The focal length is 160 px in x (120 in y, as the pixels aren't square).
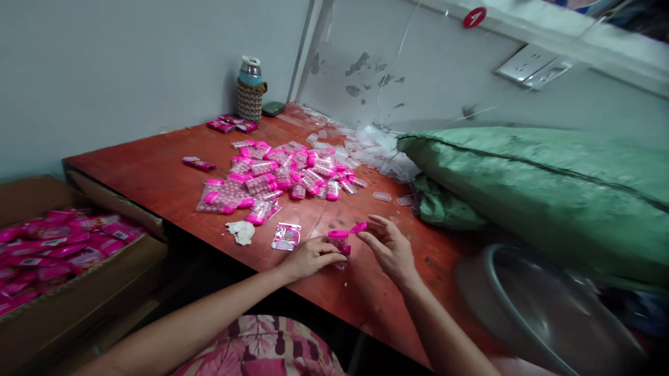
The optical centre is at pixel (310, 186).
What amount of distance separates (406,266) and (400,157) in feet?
2.25

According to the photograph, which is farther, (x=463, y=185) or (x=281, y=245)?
(x=463, y=185)

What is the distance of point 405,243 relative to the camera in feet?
0.84

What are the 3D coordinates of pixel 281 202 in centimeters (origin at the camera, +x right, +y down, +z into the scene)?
(-7.6, 5.5, 42.5)

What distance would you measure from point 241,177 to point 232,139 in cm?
24.6

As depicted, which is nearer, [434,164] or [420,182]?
[434,164]

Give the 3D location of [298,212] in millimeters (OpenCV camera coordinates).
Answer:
(-30, 87, 411)

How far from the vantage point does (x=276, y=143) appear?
582 mm

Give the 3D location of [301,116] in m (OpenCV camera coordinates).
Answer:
(-0.047, -0.456, 0.798)

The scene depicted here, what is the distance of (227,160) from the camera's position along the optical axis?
1.522 ft

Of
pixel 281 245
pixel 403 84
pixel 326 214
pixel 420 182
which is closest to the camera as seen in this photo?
pixel 281 245

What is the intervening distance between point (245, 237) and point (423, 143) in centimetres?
62.5

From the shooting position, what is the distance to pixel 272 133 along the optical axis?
0.62m

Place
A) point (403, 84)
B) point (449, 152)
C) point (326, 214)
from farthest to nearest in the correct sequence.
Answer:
point (403, 84) > point (449, 152) > point (326, 214)

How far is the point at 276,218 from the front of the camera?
38.4 centimetres

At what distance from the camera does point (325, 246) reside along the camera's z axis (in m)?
0.30

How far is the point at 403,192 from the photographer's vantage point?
603mm

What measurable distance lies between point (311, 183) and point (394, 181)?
382 mm

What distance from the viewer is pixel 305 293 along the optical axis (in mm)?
293

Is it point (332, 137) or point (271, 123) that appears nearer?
point (271, 123)

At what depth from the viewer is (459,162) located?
0.47 meters

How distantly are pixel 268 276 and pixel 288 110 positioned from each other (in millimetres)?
889

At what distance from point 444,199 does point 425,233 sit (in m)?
0.16
